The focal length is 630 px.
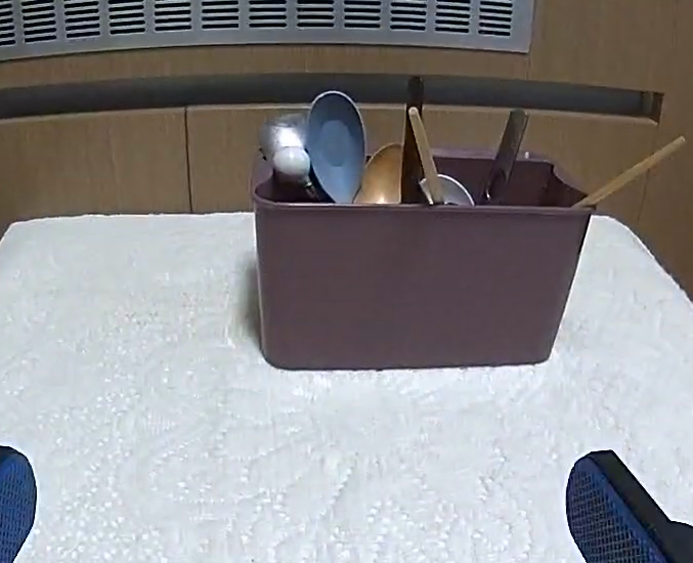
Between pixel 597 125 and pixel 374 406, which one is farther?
pixel 597 125

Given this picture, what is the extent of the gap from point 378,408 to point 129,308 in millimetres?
175

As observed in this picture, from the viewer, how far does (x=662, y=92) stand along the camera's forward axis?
1.685 feet

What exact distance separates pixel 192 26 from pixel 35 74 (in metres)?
0.14

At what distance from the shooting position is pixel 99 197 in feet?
1.65

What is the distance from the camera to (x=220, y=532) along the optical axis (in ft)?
0.83

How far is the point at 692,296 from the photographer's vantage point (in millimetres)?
640

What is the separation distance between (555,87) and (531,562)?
0.41 m

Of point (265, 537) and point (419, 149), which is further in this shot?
point (419, 149)

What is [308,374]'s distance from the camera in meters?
0.35

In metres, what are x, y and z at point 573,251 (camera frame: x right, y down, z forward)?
(0.124, -0.016, 0.327)

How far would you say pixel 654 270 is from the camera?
1.540 feet

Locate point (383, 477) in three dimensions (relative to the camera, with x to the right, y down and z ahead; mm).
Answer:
(18, 92, 287)

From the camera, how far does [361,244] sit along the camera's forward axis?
0.31 meters

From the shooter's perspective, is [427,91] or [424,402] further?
[427,91]

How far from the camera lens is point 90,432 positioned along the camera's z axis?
29.3 centimetres

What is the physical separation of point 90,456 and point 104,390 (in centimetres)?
5.0

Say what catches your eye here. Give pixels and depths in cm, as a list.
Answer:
- blue spoon (336, 144): 34.4 cm
- wooden spoon (385, 176): 36.3 cm
- white textured cloth (296, 545): 25.0 cm
- maroon plastic utensil holder (414, 284): 32.5 cm
